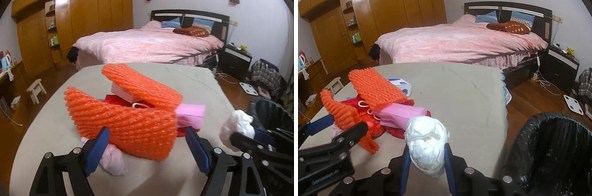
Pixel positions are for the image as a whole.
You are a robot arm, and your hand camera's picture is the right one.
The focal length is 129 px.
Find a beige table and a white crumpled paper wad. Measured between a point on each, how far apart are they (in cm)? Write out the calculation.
Beige table: at (469, 105), depth ≈ 24.5 cm
White crumpled paper wad: at (426, 142), depth ≈ 10.3 cm
Gap across the image ≈ 9.3 cm
Depth gap = 24.5 - 10.3 = 14.2 cm
Total distance = sqrt(gap across the image^2 + depth gap^2) = sqrt(9.3^2 + 14.2^2) = 17.0 cm
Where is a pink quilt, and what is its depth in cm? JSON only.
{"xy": [458, 43], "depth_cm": 65.5}
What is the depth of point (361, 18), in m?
2.004
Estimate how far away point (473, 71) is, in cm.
35.2
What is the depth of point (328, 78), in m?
1.724
